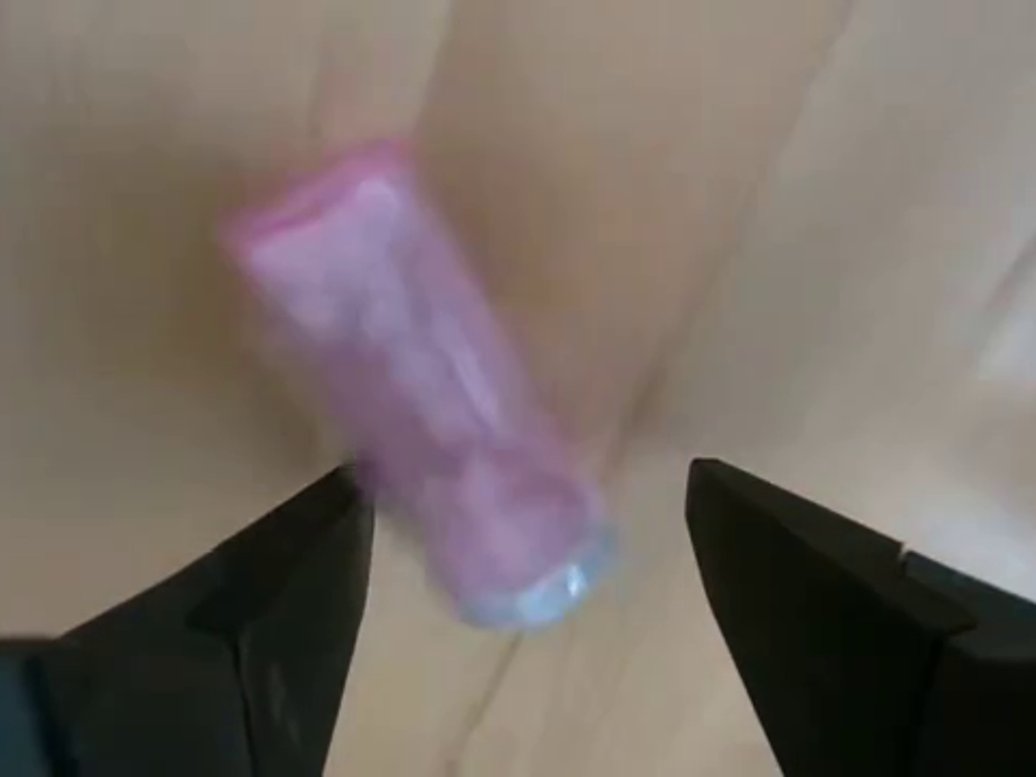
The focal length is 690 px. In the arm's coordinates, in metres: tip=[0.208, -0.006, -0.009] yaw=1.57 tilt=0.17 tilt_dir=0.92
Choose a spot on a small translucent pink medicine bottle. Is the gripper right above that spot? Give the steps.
Small translucent pink medicine bottle: pixel (419, 462)
Spot straight below the gripper: (515, 475)
Error right in the image ≈ -0.017 m
Error up in the image ≈ 0.012 m
Image right, in the arm's axes = (cos(yaw), sin(yaw)) = (cos(1.57), sin(1.57)) = (0.001, 1.000)
Image up, in the arm's axes = (-sin(yaw), cos(yaw)) = (-1.000, 0.001)
Move = error right · image right + error up · image up = -0.017 · (0.001, 1.000) + 0.012 · (-1.000, 0.001) = (-0.012, -0.017) m
New position = tip + move = (0.208, -0.006) + (-0.012, -0.017) = (0.196, -0.023) m
Distance to move = √((-0.012)² + (-0.017)²) = 0.021 m
Lined up (within 0.02 m)? 0.021 ≥ 0.02, so no
